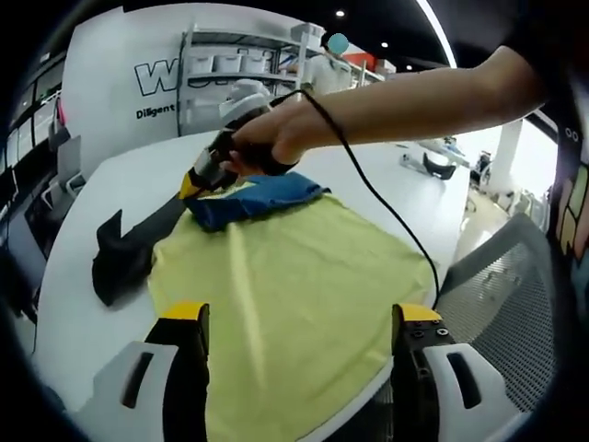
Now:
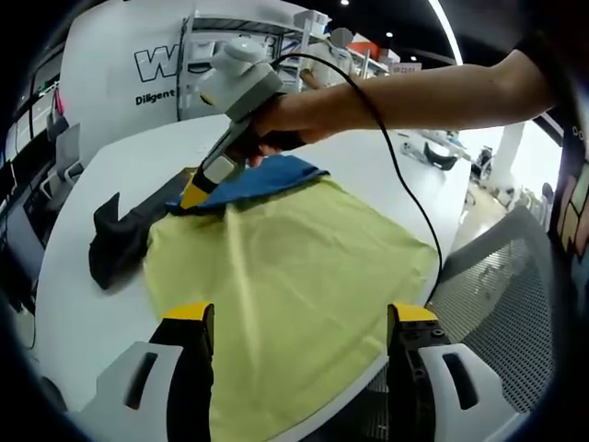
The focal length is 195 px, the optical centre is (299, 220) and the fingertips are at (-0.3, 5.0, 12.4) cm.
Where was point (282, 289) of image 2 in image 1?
[285, 305]
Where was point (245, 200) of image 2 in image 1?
[247, 217]
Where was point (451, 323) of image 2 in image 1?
[454, 332]
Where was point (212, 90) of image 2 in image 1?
[211, 106]
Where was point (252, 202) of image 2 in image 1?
[254, 219]
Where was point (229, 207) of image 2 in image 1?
[231, 224]
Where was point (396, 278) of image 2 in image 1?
[397, 291]
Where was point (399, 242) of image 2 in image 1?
[400, 256]
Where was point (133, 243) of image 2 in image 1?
[137, 261]
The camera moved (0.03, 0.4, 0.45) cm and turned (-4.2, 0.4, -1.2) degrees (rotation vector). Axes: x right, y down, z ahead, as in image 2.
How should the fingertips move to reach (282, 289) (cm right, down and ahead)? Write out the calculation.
Same point in image 1: (285, 305)
Lens distortion: small
With the camera's turn undone = (285, 305) rotated by (4.2, -0.4, 1.2) degrees = (282, 288)
Disparity in y = 288 - 289 = -1 px, too small to triangulate
Depth: about 18.7 cm
Right of the camera: about -1.8 cm
Down from the camera: about 7.0 cm
Offset = (right, down, depth) - fingertips = (-1.8, 7.0, 18.7) - (-0.3, 5.0, 12.4) = (-1.5, 2.0, 6.3) cm
Is that point where the fingertips would close? no
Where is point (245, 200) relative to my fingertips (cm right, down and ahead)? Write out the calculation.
Same point in image 1: (247, 217)
Lens distortion: small
With the camera's turn undone = (247, 217) rotated by (4.2, -0.4, 1.2) degrees = (246, 202)
Disparity in y = 202 - 200 = 2 px, too small to triangulate
Depth: about 29.2 cm
Right of the camera: about -8.4 cm
Down from the camera: about -3.0 cm
Offset = (right, down, depth) - fingertips = (-8.4, -3.0, 29.2) - (-0.3, 5.0, 12.4) = (-8.1, -8.0, 16.8) cm
Is that point where the fingertips would close? no
